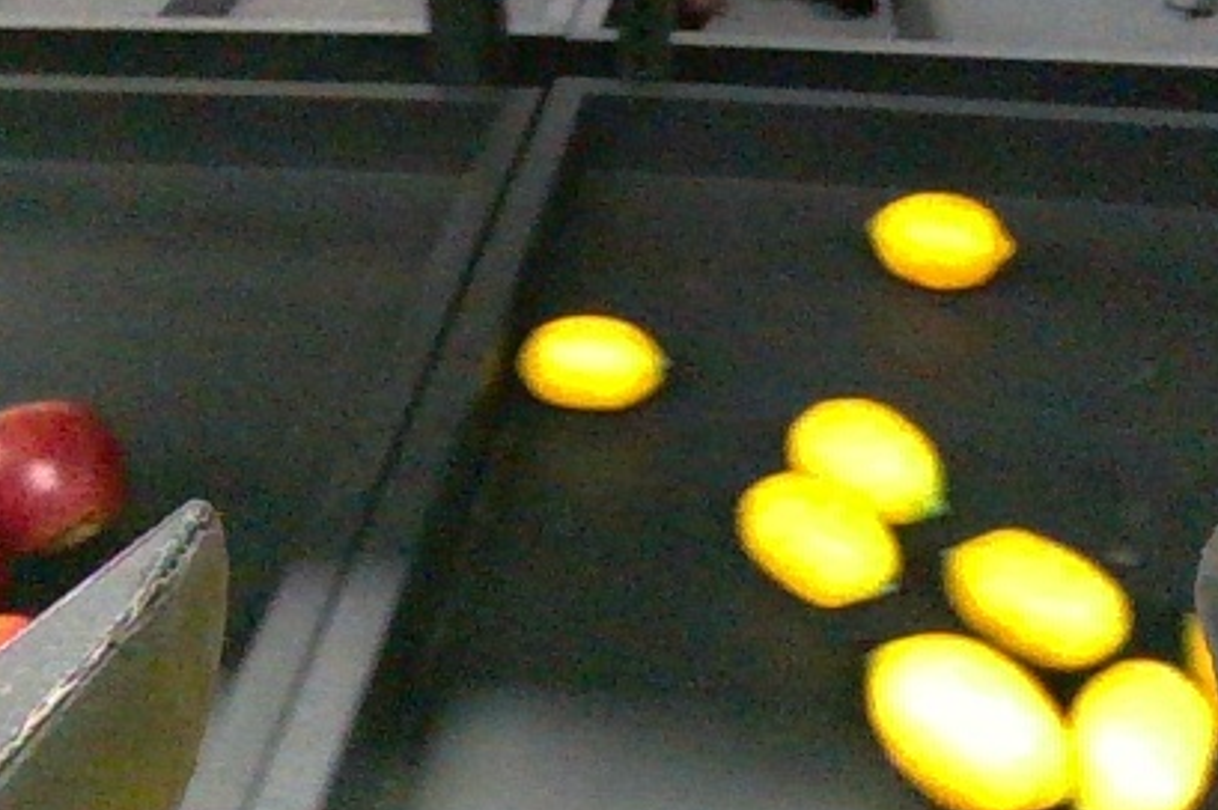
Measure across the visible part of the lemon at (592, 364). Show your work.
Actual size ≈ 6.2 cm
Edge pixels: (592, 314), (592, 412)
Apparent size = 412 − 314 = 98 px
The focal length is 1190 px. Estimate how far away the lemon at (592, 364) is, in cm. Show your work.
Depth = focal length × actual size / apparent size = 1190 × 6.2 / 98 = 75.3 cm
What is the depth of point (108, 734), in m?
0.08
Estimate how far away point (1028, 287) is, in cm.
82.1
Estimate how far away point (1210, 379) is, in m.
0.73
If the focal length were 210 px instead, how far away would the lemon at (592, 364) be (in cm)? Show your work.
Depth = focal length × actual size / apparent size = 210 × 6.2 / 98 = 13.3 cm
